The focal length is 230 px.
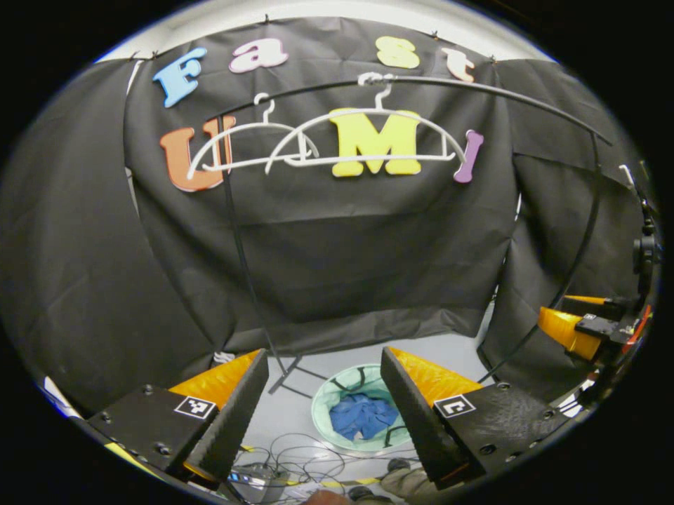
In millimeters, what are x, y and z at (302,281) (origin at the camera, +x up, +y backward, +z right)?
(-146, -970, -149)

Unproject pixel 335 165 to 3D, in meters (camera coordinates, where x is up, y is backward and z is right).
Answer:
(0.339, -0.720, -0.001)

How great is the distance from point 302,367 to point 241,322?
468 millimetres

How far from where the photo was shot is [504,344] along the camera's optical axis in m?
0.90

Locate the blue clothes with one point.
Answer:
[362,415]

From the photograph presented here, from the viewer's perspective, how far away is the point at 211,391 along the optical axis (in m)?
0.08

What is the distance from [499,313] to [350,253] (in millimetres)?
955

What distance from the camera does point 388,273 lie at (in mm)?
1019

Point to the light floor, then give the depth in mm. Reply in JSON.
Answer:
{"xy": [290, 414], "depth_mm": 847}

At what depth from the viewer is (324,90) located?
1.920 feet

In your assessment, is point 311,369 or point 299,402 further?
point 311,369

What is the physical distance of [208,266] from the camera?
890 mm

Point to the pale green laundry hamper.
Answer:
[324, 408]

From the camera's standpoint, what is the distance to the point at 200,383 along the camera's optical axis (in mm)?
88

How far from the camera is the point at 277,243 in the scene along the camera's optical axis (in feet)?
2.75

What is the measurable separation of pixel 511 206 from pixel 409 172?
0.51m

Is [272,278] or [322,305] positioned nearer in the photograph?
[272,278]

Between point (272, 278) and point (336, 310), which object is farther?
point (336, 310)

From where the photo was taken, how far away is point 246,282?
37.80 inches

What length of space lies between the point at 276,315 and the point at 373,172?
886 mm
